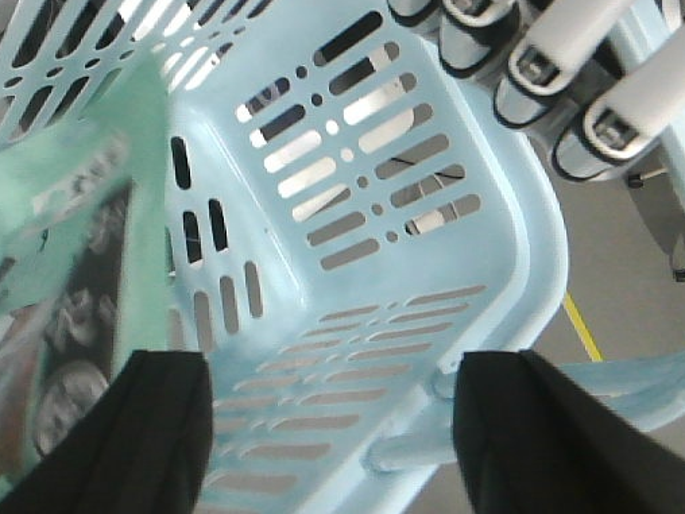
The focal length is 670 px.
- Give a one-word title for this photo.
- Basket
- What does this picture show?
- A wrist-camera view looks into a pale blue slotted plastic basket, with a blurry green and dark item on the left and two dark gripper fingers at the bottom.
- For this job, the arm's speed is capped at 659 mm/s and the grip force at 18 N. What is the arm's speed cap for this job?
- The arm's speed is capped at 659 mm/s.
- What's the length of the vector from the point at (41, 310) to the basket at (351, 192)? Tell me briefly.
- Looks like 7.2 inches.
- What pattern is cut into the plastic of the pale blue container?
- It has rows of elongated, rounded slots.
